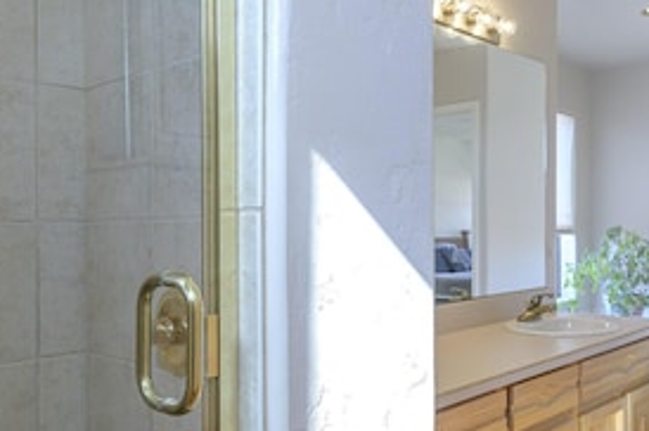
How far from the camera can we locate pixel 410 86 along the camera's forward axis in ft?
3.46

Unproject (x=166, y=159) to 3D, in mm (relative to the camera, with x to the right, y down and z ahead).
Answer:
(-245, -86, 1104)

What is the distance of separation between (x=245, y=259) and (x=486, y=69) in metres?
2.15

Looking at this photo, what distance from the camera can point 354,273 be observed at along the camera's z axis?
38.0 inches

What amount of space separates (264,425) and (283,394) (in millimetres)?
51

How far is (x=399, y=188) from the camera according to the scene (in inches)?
40.3

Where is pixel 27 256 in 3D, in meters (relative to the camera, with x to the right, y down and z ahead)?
(-0.60, 0.09, 1.44)

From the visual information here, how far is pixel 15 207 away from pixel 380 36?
0.87m

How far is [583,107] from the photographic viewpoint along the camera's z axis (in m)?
5.27

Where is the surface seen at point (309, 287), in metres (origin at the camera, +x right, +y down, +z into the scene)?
(-0.02, 0.10, 0.92)

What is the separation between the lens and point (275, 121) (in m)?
0.91

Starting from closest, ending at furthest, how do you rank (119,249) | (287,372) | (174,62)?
(287,372)
(174,62)
(119,249)

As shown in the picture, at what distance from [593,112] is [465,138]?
321cm

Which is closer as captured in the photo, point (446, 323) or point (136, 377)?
point (136, 377)

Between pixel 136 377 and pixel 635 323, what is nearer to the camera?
pixel 136 377

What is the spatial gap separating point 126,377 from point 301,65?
2.16 ft

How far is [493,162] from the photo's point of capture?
2.76 meters

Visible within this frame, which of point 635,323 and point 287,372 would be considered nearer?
point 287,372

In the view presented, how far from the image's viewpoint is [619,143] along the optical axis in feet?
16.8

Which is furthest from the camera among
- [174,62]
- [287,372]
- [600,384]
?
[600,384]

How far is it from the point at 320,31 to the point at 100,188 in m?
0.63

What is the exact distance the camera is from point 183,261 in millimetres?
1019

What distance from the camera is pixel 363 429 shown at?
967 millimetres
